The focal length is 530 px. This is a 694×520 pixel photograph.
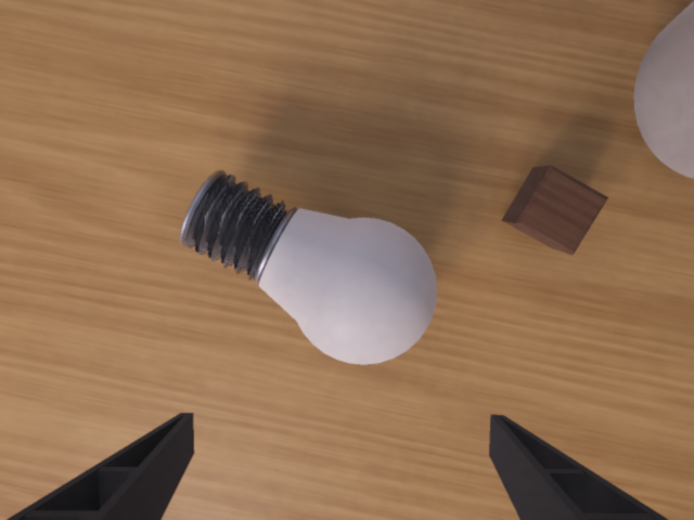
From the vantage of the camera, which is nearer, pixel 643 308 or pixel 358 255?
pixel 358 255

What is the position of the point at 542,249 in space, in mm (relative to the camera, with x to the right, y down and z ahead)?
(65, -3, 176)

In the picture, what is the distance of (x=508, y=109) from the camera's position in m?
0.170

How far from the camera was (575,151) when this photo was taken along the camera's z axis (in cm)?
17.1

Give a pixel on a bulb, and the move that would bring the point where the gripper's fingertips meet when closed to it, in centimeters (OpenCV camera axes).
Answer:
[320, 268], offset (-0.6, -3.8, 1.7)

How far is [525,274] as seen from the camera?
177 millimetres

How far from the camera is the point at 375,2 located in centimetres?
16.7

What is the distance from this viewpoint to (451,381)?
18.3 cm

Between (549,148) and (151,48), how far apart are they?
133 millimetres

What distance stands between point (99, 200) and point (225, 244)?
60 millimetres

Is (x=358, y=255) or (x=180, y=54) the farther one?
(x=180, y=54)

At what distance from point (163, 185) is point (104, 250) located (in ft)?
0.100

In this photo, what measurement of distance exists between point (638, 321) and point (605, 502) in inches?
4.18

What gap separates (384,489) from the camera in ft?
0.620

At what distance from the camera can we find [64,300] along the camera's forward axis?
18.4 cm

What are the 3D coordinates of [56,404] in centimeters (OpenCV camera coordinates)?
(-10.3, 5.2, 18.9)

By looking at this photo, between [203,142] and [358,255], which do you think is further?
[203,142]

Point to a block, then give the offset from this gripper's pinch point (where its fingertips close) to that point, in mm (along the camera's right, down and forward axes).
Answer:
(554, 208), offset (62, -56, 31)

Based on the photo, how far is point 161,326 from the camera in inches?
7.25
